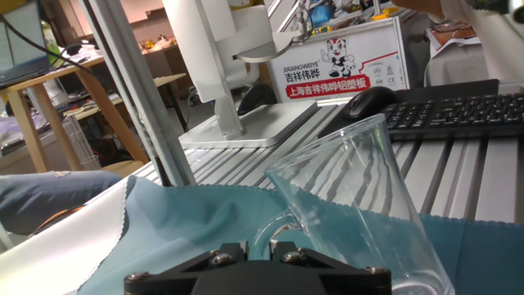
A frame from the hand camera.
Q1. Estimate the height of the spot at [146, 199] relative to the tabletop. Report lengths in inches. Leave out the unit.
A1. 1.5

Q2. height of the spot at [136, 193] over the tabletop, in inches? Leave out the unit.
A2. 1.6

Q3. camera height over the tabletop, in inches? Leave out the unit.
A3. 9.2

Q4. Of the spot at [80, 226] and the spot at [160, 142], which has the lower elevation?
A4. spot at [80, 226]

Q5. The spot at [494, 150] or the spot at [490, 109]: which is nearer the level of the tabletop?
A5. spot at [494, 150]

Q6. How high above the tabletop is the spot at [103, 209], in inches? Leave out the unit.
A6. 1.1

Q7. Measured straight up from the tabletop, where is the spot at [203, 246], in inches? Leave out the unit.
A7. 0.0

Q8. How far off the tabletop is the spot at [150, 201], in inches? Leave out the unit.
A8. 1.5

